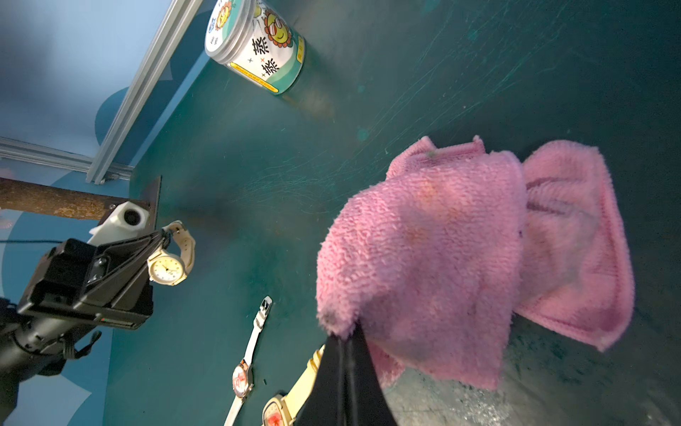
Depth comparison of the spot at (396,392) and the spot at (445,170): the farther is the spot at (396,392).
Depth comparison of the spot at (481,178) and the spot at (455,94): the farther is the spot at (455,94).
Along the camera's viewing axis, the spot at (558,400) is 121 mm out.
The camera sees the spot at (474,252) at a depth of 107 mm.
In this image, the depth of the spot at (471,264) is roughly 107 mm.
